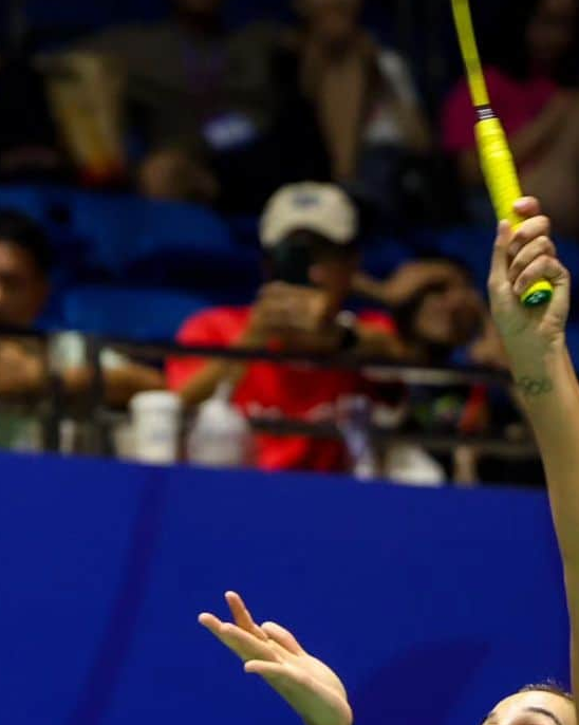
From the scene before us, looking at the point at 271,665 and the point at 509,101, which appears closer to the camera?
the point at 271,665

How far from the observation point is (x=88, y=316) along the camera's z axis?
999 cm

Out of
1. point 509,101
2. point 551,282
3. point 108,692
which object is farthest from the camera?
point 509,101

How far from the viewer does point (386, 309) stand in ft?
33.4

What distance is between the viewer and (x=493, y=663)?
8.64 meters

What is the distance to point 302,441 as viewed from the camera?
347 inches

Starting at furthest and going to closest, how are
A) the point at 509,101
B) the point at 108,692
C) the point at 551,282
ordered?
the point at 509,101, the point at 108,692, the point at 551,282

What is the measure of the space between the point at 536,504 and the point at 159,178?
9.02ft

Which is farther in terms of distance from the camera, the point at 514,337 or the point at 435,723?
the point at 435,723

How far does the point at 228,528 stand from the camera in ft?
27.5

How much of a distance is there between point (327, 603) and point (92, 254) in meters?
2.54

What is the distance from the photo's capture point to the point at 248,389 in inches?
347

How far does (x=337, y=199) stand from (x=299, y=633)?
141 centimetres

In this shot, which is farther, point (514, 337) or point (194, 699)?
point (194, 699)

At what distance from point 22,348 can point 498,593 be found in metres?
1.05

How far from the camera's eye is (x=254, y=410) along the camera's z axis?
344 inches

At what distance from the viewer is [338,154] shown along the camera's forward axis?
1188 cm

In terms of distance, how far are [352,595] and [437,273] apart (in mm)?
1759

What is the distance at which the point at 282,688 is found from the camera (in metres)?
5.44

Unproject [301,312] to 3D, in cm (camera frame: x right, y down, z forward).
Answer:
(2, -9, 912)

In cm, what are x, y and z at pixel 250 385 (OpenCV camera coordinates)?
(-7, 4, 881)

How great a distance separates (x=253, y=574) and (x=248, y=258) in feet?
7.66

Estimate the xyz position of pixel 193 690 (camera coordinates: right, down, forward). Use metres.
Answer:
(-0.16, 0.56, 8.27)
